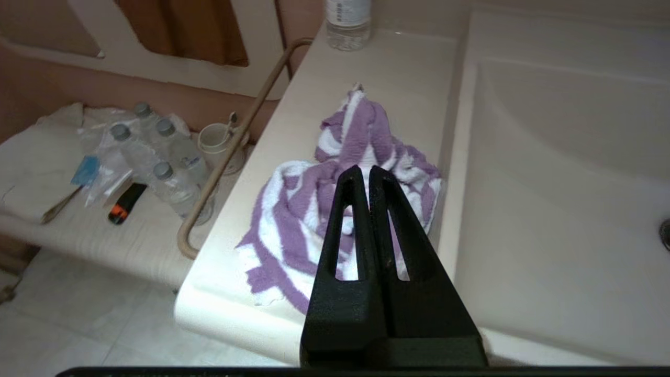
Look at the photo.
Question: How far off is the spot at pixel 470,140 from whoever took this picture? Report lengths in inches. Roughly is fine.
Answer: Roughly 13 inches.

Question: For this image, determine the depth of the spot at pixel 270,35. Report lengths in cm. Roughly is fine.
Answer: About 60 centimeters.

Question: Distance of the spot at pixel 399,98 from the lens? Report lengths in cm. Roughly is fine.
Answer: I'd say 45 centimeters.

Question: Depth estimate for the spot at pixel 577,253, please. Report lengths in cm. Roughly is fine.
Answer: The camera is 37 centimeters from the spot at pixel 577,253.

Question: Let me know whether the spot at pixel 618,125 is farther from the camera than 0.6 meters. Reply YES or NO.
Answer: NO

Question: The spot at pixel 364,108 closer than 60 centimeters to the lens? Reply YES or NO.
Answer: YES

